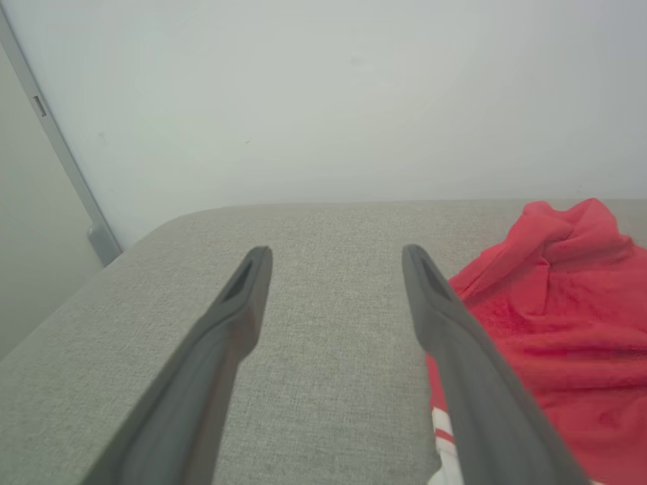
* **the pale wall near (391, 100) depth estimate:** 0.515 m
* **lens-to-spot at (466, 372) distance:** 0.066 m
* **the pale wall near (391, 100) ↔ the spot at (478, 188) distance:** 0.217 m
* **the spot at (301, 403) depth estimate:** 0.207 m
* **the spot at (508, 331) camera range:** 0.219 m
